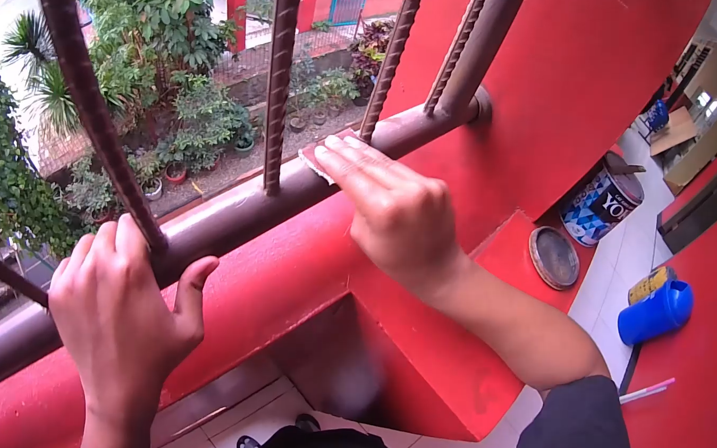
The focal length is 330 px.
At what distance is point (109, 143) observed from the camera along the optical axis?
0.111 m

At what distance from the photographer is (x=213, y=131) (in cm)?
449.1

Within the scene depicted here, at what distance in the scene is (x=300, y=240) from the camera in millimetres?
343

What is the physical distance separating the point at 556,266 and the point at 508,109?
0.738 feet

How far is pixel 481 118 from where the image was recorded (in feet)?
1.375

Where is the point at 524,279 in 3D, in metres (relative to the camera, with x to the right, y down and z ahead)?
(0.229, 0.077, 0.404)

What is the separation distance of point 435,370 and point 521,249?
0.711 ft

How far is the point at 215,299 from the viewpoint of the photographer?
288 millimetres

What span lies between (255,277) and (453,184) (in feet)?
1.205

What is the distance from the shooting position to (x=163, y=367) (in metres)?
0.177

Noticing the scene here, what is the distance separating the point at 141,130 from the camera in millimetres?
4517

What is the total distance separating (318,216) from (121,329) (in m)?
0.244

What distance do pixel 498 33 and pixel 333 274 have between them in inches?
11.89

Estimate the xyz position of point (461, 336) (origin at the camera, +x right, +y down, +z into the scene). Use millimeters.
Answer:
(114, 122, 329)

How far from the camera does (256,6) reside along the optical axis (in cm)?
406.7

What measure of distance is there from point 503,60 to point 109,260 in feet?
1.532

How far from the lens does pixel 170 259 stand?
0.671ft

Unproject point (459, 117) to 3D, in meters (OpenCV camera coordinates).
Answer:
(0.127, -0.129, 0.375)
